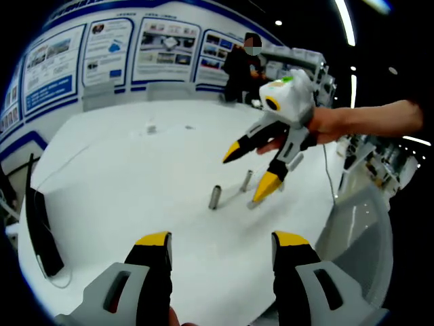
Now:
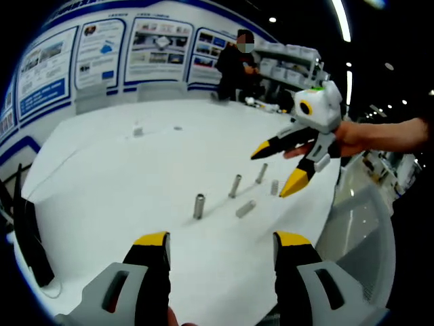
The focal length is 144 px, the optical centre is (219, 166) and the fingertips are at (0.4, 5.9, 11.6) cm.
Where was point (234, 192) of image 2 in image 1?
[245, 187]
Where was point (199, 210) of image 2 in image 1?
[214, 201]
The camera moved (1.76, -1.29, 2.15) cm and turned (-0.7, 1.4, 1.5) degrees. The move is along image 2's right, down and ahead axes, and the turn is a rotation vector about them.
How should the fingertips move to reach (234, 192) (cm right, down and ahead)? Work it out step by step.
In image 1: (245, 187)
Lens distortion: small
Without the rotation = (245, 187) rotated by (0.7, -1.4, -1.5) degrees = (242, 184)
Parallax in x = 242 - 234 = 8 px, too small to triangulate
Depth by eye ≈ 30.3 cm
Right of the camera = (x - centre x) · depth / focal length = (234 - 219) · 30.3 / 144 = 3.2 cm
Down from the camera = (y - centre y) · depth / focal length = (192 - 166) · 30.3 / 144 = 5.5 cm
From the fingertips = (right, down, depth) - fingertips = (3.2, 5.5, 30.3) - (0.4, 5.9, 11.6) = (2.8, -0.4, 18.7) cm
If I closed now, would that point be between the fingertips? no
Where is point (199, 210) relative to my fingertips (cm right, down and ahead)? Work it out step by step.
In image 1: (214, 201)
Lens distortion: too large to triangulate
Depth by eye ≈ 23.6 cm
Right of the camera ≈ -3.5 cm
Down from the camera ≈ 7.6 cm
From the fingertips = (right, down, depth) - fingertips = (-3.5, 7.6, 23.6) - (0.4, 5.9, 11.6) = (-3.9, 1.7, 12.0) cm
If I closed now, would that point be between the fingertips? no
